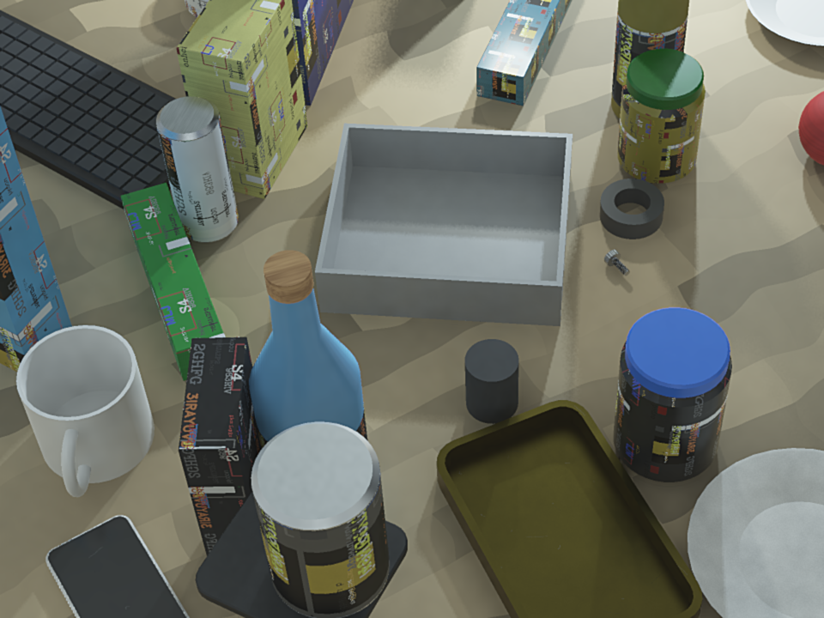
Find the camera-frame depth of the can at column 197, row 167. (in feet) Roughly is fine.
4 ft
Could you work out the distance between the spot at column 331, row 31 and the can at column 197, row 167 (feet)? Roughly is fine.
1 ft
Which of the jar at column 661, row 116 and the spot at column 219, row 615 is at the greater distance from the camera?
the jar at column 661, row 116
